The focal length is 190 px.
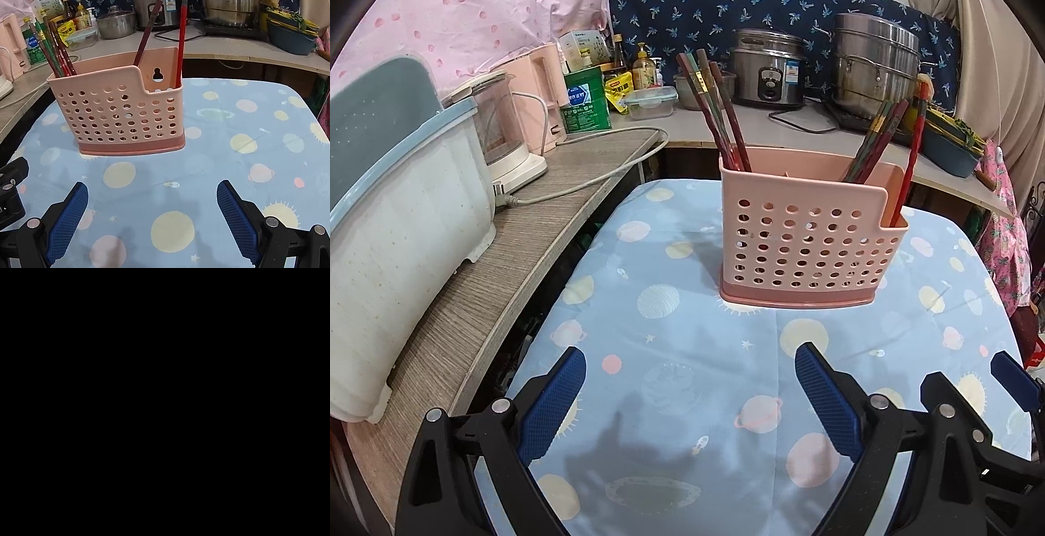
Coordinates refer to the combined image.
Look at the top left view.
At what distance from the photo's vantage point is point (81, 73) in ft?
0.869

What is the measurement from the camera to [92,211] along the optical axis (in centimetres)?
22.6

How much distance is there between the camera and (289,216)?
0.624ft

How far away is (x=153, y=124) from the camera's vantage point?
10.38 inches

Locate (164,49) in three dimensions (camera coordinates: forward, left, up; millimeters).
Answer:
(246, 0, 120)

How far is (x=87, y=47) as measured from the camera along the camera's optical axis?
0.702 m

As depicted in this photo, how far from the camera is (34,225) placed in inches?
2.40

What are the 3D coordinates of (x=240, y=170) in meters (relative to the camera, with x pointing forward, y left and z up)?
(0.254, -0.110, -0.053)

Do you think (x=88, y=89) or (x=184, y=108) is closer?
(x=88, y=89)

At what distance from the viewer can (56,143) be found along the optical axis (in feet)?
1.089

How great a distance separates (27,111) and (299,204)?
1.969ft

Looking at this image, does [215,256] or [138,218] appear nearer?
[215,256]

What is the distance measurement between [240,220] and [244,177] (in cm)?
18.3

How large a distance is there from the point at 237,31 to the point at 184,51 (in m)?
0.295

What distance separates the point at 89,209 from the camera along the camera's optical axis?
22.8cm

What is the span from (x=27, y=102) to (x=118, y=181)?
0.316m

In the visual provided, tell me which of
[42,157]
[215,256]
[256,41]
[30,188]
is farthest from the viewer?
[256,41]
